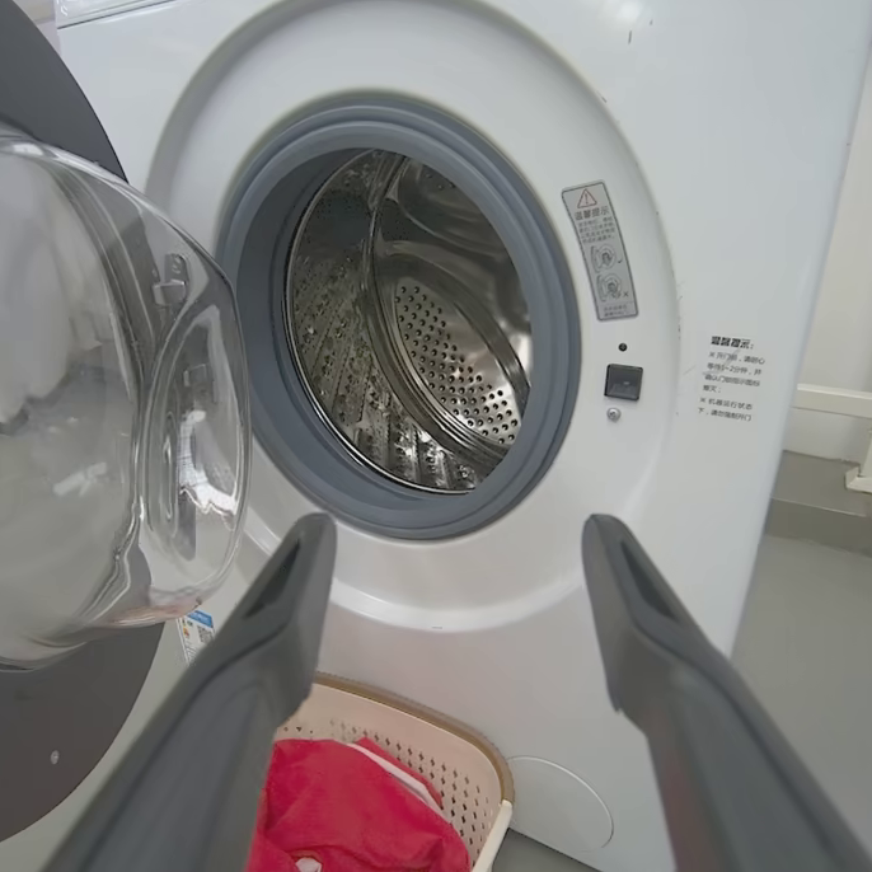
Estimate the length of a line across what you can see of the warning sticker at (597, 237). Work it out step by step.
Actual size ≈ 8.2 cm
Opposite edges: (582, 185), (621, 318)
Apparent size = √((621 - 582)² + (318 - 185)²) = 139 px
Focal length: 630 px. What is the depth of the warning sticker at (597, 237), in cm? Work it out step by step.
Depth = focal length · actual size / apparent size = 630 · 8.2 / 139 = 37.2 cm
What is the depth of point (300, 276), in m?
0.613
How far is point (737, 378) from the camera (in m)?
0.343
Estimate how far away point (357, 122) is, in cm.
41.9
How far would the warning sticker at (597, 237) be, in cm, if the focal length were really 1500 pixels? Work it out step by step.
Depth = focal length · actual size / apparent size = 1500 · 8.2 / 139 = 88.5 cm
